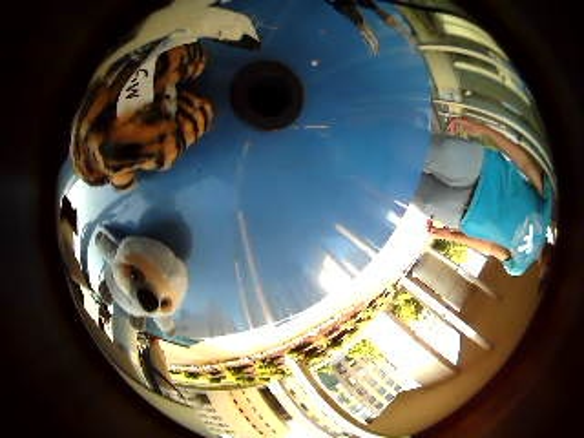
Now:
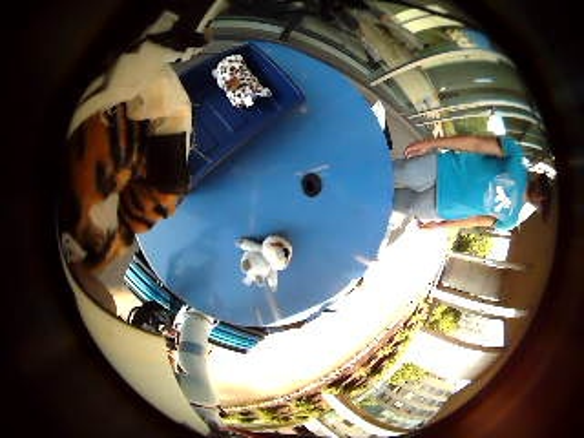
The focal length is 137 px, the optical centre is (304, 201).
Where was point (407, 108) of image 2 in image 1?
[433, 89]
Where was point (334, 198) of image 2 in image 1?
[333, 150]
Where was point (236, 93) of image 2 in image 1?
out of view
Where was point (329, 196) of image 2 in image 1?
[319, 141]
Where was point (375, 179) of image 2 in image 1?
[409, 143]
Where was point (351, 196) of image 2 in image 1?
[369, 158]
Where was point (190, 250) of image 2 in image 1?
out of view
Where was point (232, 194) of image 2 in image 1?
out of view
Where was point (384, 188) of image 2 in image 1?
[414, 164]
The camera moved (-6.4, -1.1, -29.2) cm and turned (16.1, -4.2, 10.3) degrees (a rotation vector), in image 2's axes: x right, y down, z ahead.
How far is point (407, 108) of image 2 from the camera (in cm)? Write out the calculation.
In image 1: (433, 89)
Lens distortion: too large to triangulate
Depth by eye ≈ 182.2 cm
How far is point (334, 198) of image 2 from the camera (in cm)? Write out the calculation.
In image 1: (333, 150)
Lens distortion: small
With the camera's turn undone = (333, 150) rotated by (-16.1, 4.2, -10.3) degrees = (336, 185)
Disparity in y = 185 − 198 = -13 px
Pixels from centre = 185 − 201 = -16 px
Depth = (focal length × move down − pixels from centre × move ahead) ÷ disparity = (137 × (-1.1) − (-16) × (-29.2)) ÷ (-13) = (-150.7 − 467.2) ÷ (-13) = -617.9 ÷ (-13) = 47.5 cm
